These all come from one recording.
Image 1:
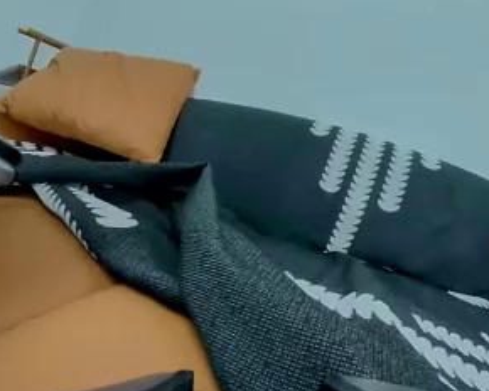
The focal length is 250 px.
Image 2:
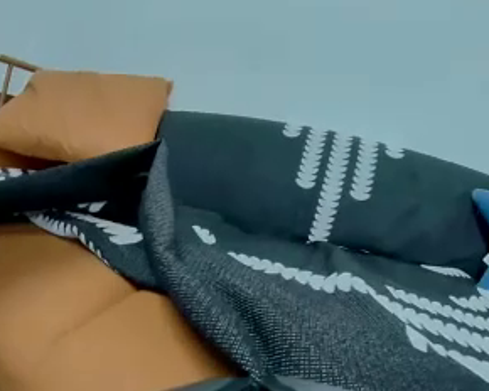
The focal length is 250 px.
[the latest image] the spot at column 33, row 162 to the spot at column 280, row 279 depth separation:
43.6 centimeters.
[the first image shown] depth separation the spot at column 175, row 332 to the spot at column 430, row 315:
9.9 centimeters.
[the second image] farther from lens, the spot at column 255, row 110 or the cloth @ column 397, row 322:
The spot at column 255, row 110.
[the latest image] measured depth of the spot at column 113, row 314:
19.1 centimeters.
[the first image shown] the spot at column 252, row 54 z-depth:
74.7 centimeters.
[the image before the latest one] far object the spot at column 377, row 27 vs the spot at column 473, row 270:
The spot at column 377, row 27.
